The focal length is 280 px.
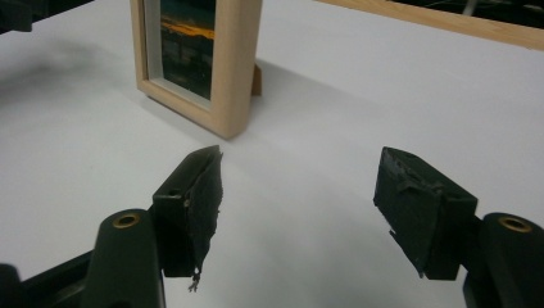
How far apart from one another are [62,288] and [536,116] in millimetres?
310

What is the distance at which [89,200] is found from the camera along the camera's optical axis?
20.3cm

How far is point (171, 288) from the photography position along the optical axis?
6.24 inches

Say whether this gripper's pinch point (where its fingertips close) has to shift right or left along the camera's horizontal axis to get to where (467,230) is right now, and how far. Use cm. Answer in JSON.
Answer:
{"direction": "right", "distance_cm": 3.9}

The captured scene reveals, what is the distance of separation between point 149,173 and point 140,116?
2.97 inches

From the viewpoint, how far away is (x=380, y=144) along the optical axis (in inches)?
8.50

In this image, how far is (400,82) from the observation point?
264mm

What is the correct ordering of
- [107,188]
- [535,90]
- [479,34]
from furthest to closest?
[479,34], [535,90], [107,188]

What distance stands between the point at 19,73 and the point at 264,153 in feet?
1.091

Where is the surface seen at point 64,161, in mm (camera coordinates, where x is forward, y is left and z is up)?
(232, 173, -6)

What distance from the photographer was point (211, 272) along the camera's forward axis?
16.3 cm

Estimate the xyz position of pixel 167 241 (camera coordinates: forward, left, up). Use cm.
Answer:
(6.9, 2.6, -2.2)

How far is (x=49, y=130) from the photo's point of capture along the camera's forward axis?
0.260 m

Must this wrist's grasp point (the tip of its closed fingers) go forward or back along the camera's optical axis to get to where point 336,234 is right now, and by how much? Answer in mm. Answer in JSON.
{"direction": "forward", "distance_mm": 59}

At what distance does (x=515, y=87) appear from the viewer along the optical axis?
0.806 feet

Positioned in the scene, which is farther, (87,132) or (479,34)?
(479,34)

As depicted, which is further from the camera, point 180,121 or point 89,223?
point 180,121

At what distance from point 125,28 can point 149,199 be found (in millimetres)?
311

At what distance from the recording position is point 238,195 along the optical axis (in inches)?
7.72

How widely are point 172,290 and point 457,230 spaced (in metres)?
0.148

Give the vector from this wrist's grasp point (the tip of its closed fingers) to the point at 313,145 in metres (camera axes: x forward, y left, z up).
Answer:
(0.108, -0.024, 0.013)

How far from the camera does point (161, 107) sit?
0.269 meters

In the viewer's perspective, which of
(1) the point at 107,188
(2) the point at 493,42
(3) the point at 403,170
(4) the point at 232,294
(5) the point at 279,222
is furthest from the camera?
(2) the point at 493,42

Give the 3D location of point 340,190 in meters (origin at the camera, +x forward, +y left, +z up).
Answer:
(0.192, -0.048, -0.025)

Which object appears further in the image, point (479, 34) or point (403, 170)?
point (479, 34)

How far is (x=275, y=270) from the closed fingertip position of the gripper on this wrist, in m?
0.078

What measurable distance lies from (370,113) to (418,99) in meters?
0.048
